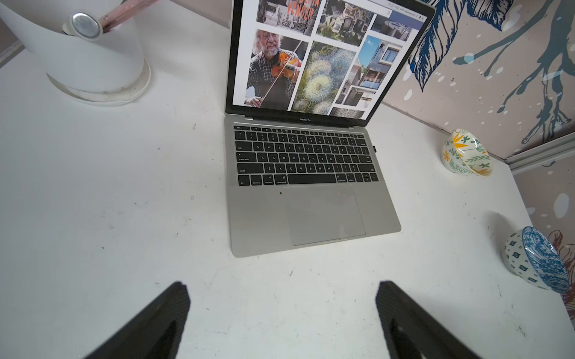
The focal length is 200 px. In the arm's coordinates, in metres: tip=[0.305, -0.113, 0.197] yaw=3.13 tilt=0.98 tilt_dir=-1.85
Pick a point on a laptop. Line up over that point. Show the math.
Laptop: pixel (318, 55)
Where the gripper would land: (230, 285)
Error right in the picture ≈ 0.085 m
Error up in the picture ≈ 0.294 m
Picture right, in the arm's axes = (cos(yaw), sin(yaw)) = (cos(3.13), sin(3.13)) = (-1.000, 0.012)
Picture up, in the arm's axes = (-sin(yaw), cos(yaw)) = (-0.012, -1.000)
Move = error right · picture right + error up · picture up = 0.085 · (-1.000, 0.012) + 0.294 · (-0.012, -1.000) = (-0.089, -0.293) m
Goal = tip + move = (0.305, -0.113) + (-0.089, -0.293) = (0.216, -0.406) m
Length of the move = √((-0.089)² + (-0.293)²) = 0.306 m
Already lined up (within 0.02 m)? 0.306 ≥ 0.02, so no
